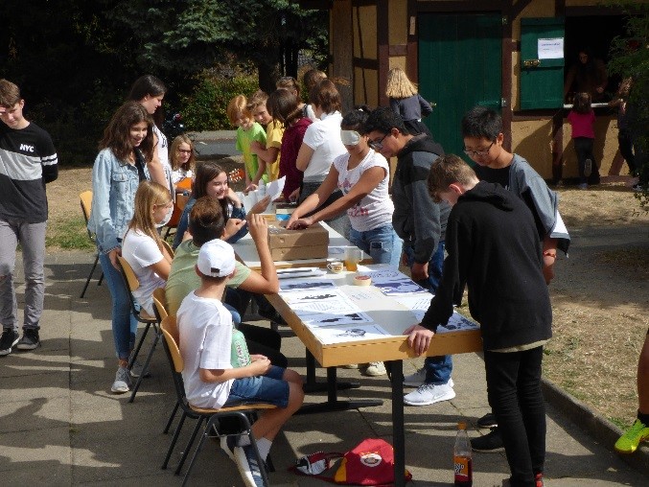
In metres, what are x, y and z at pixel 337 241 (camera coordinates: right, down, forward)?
(0.09, -0.02, 6.78)

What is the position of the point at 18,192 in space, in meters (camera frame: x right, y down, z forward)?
(-2.17, -0.36, 7.05)

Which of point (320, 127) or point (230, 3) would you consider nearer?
point (320, 127)

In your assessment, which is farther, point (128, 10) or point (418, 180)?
point (128, 10)

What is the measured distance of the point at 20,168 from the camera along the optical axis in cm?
709

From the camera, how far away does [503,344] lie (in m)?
4.54

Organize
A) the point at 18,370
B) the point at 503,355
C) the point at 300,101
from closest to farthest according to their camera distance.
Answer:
1. the point at 503,355
2. the point at 18,370
3. the point at 300,101

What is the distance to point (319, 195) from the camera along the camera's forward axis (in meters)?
6.86

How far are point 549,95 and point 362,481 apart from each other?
30.4ft

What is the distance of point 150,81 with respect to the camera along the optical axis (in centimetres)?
746

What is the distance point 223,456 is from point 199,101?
70.1 feet

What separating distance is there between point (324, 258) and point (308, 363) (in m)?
0.70

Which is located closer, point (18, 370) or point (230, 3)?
point (18, 370)

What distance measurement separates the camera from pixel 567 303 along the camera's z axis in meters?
8.16

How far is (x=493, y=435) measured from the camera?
5383 mm

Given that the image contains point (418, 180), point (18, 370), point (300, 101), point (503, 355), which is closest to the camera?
point (503, 355)

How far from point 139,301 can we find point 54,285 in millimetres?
3261

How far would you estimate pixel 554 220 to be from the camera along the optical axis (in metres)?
5.10

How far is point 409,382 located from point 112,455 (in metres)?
1.97

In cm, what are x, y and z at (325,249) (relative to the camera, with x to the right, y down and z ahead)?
(1, 4, 622)

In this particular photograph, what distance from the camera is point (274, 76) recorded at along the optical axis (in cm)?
1719

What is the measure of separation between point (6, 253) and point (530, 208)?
3.88 m

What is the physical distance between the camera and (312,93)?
7742mm
